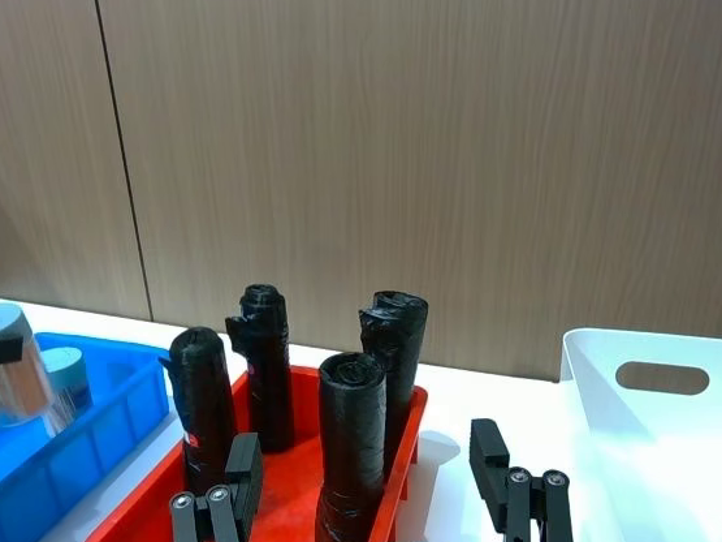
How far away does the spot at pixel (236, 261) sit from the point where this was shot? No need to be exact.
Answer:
The spot at pixel (236, 261) sits 68 cm from the camera.
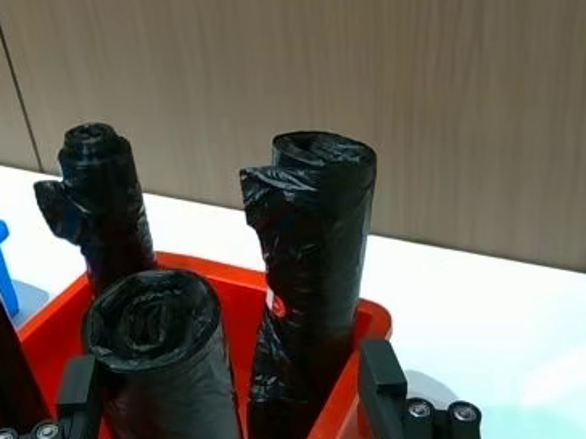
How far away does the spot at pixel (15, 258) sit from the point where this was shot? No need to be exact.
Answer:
The spot at pixel (15, 258) sits 52 cm from the camera.
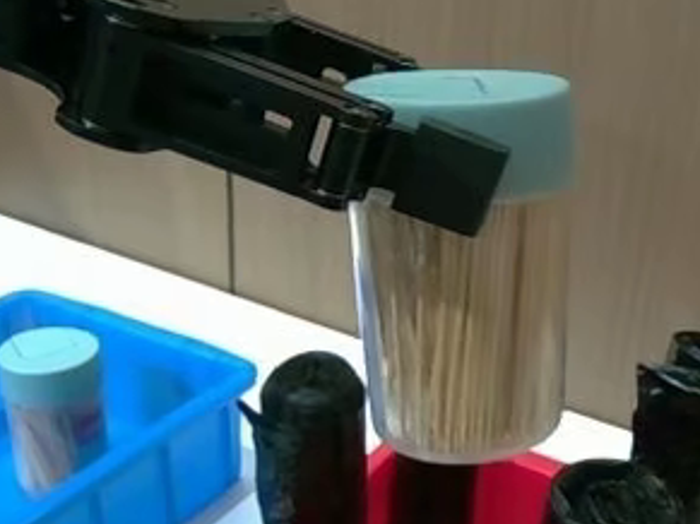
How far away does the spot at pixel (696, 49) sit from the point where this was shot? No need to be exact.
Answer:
The spot at pixel (696, 49) sits 51 cm from the camera.
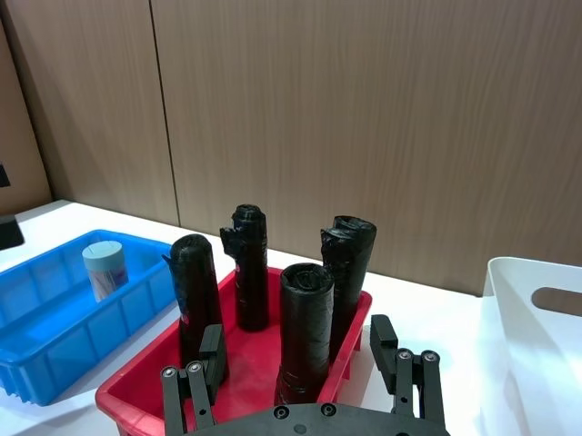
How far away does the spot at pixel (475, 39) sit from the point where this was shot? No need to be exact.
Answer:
The spot at pixel (475, 39) sits 42 cm from the camera.
